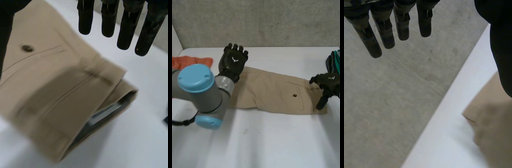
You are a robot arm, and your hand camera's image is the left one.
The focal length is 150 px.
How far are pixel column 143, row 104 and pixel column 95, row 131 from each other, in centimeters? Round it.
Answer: Around 13 cm.
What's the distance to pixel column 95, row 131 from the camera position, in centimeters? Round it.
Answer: Close to 20 cm.
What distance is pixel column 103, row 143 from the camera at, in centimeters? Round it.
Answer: The camera is 19 cm from pixel column 103, row 143.
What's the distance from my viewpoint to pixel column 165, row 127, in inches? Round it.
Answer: Estimated at 10 in.
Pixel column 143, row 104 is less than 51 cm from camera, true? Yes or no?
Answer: Yes.
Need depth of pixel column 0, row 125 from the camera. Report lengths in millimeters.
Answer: Depth: 163 mm.
